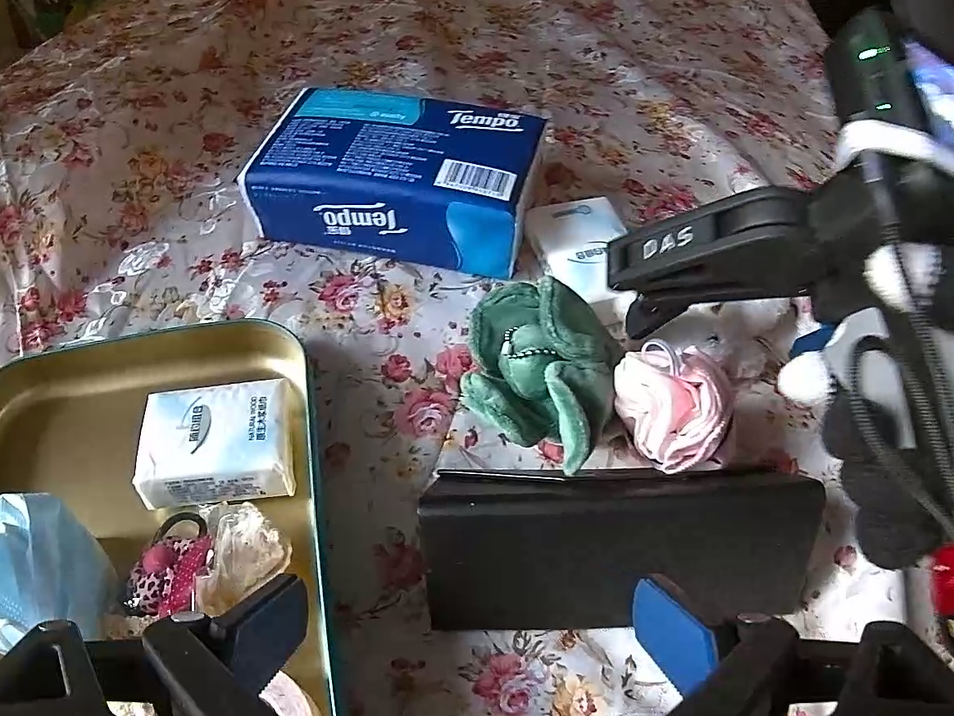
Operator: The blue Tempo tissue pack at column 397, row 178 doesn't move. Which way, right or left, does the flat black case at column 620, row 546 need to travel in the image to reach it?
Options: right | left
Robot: left
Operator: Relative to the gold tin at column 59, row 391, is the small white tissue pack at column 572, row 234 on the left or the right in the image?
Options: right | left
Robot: right
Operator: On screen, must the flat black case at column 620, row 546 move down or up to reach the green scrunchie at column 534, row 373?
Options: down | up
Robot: up
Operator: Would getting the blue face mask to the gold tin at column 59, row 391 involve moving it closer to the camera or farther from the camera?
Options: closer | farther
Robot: farther
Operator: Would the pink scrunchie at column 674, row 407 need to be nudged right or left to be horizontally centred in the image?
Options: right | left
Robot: left
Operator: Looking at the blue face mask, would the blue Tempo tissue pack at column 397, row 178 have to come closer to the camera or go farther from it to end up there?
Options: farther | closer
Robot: closer
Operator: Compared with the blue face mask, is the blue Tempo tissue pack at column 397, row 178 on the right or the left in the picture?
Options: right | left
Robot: right
